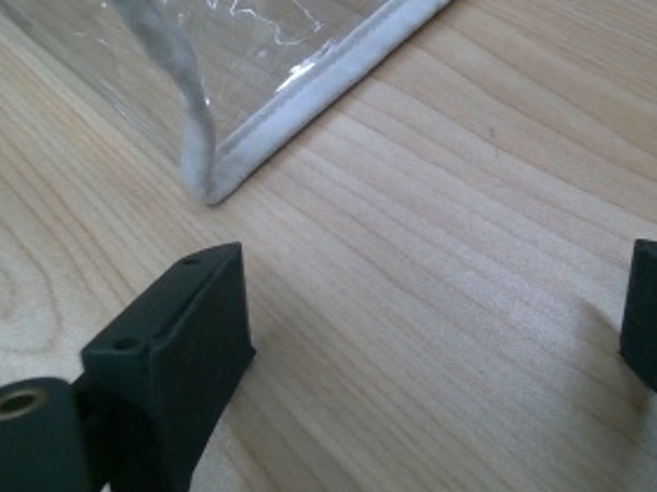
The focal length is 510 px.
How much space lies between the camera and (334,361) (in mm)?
105

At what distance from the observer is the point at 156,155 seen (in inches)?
5.32

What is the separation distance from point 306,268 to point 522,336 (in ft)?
0.16

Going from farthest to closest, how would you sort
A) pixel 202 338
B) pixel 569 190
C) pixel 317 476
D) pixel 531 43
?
pixel 531 43 > pixel 569 190 > pixel 317 476 > pixel 202 338

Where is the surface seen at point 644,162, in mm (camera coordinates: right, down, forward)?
(78, -21, 117)

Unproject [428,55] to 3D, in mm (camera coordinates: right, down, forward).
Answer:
(29, -55, 142)

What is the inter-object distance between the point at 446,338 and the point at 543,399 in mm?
22

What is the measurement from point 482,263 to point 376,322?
0.03 meters

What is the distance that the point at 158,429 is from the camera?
6.3 cm

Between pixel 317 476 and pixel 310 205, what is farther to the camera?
pixel 310 205

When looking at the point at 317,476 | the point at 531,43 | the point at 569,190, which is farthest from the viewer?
the point at 531,43

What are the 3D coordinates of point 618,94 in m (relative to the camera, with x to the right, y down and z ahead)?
(0.078, -0.041, 0.128)

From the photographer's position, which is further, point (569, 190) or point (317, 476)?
point (569, 190)

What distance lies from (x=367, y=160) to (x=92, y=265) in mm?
68

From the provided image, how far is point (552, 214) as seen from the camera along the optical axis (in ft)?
0.37

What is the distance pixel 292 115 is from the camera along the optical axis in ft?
0.43

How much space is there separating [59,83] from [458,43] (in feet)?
0.37

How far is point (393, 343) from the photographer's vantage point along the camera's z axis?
0.10m

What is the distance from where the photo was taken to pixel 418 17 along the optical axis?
0.470ft

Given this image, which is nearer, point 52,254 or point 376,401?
point 376,401

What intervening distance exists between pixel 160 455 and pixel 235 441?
38 millimetres

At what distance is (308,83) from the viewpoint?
0.13 metres

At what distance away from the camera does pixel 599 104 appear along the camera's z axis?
127 mm
